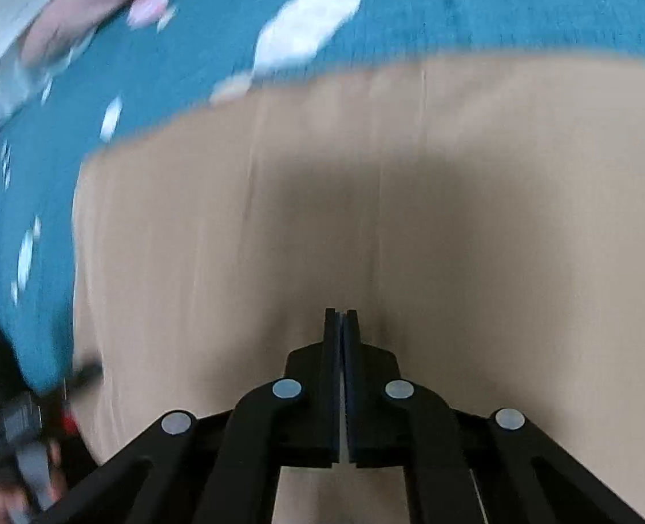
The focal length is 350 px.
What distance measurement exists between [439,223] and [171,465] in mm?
124

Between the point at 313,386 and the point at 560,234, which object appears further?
the point at 560,234

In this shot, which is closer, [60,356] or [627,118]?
[627,118]

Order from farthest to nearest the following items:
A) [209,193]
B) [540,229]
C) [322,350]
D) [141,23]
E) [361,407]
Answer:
1. [141,23]
2. [209,193]
3. [540,229]
4. [322,350]
5. [361,407]

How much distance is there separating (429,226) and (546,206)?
0.050 meters

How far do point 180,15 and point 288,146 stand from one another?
261mm

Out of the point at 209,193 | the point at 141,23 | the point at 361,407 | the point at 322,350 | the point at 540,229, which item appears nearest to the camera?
the point at 361,407

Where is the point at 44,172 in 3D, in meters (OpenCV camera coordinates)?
(-0.409, -0.119, 0.383)

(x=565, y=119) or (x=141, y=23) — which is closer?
(x=565, y=119)

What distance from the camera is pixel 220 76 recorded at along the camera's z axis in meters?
0.233

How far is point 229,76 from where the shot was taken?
22.9 centimetres

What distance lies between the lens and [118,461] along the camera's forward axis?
56mm

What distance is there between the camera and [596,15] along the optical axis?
118 mm

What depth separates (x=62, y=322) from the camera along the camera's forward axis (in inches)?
12.22

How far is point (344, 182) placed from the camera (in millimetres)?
153

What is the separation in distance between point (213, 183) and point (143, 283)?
0.073 m

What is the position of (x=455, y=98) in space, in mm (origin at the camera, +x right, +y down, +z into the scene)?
(60, -73, 138)

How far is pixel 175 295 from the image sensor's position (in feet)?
0.586

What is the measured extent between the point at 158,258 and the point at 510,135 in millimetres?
191

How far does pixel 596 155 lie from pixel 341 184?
0.379 feet

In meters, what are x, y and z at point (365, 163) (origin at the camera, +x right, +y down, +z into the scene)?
(0.019, -0.043, 0.151)

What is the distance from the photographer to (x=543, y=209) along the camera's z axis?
119 mm

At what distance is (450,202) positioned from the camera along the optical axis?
0.443ft
